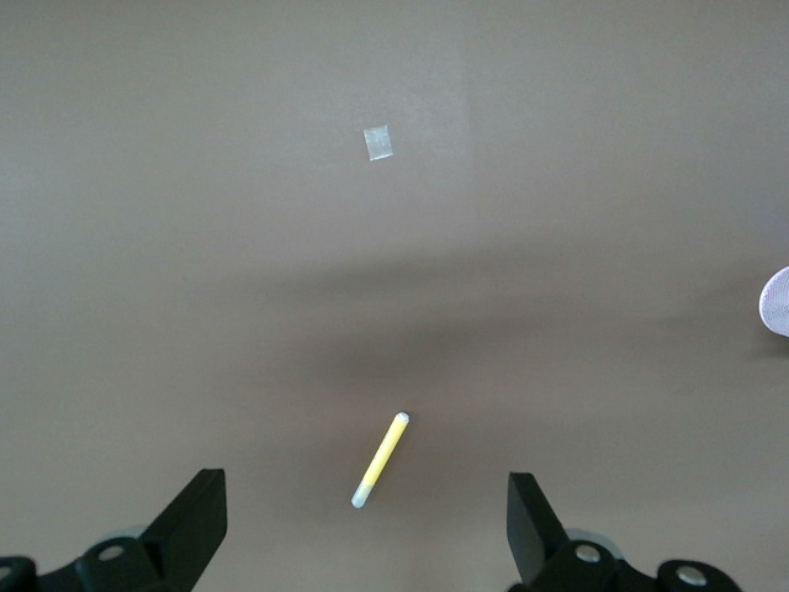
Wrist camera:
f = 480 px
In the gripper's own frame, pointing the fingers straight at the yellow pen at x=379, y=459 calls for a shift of 13 millimeters left and 155 millimeters down.
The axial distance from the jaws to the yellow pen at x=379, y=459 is 378 millimeters.
